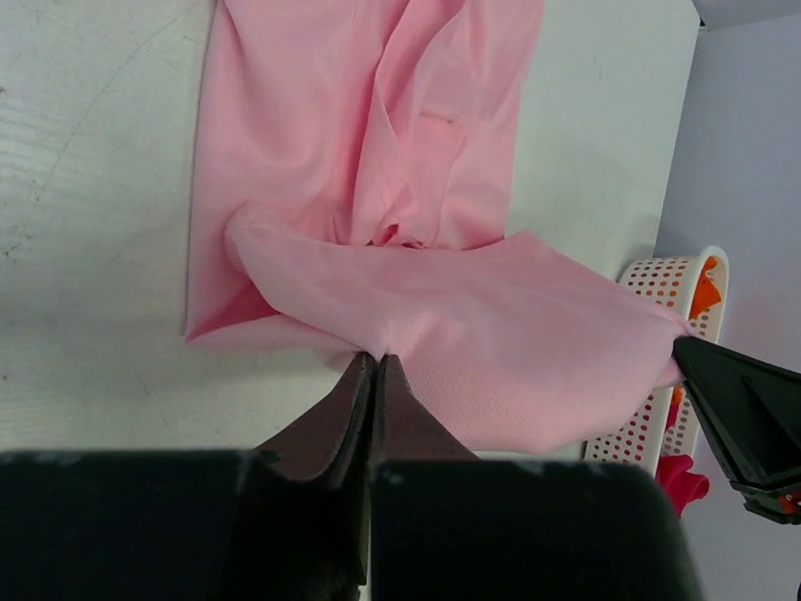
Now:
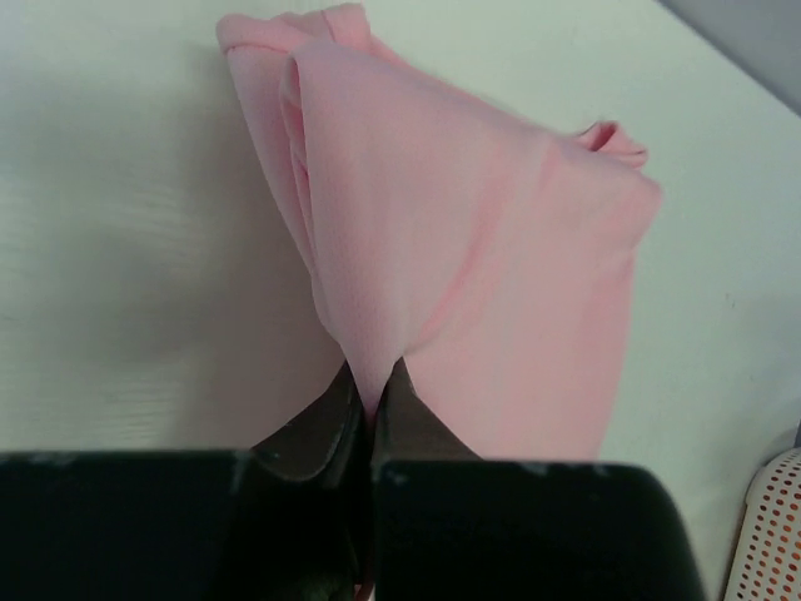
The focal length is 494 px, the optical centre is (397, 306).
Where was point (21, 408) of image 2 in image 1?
out of view
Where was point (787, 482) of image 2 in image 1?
[646, 268]
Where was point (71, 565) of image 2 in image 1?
on the gripper
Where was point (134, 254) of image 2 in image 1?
out of view
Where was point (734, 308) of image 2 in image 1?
[600, 79]
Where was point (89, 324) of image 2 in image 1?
out of view
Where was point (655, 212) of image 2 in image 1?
out of view
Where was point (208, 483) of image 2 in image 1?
on the gripper
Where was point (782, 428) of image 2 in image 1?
[642, 240]
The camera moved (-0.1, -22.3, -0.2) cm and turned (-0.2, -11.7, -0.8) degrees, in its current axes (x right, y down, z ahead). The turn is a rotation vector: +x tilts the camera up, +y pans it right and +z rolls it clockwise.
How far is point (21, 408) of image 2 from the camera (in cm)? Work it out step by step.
Match in image 1: out of view, so can't triangulate
Depth by eye ≈ 15.3 cm
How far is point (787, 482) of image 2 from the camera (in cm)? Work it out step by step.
Match in image 1: (646, 268)
Lens distortion: small
Corrected for the turn = (646, 268) rotated by (0.2, 11.7, 0.8) degrees = (790, 266)
Disparity in y = 266 − 482 = -216 px
Pixels from centre = 266 − 306 = -40 px
Depth = (focal length × move down − pixels from centre × move ahead) / disparity = (494 × (-22.3) − (-40) × (-0.2)) / (-216) = (-11016.2 − 8) / (-216) = -11024.2 / (-216) = 51.0 cm
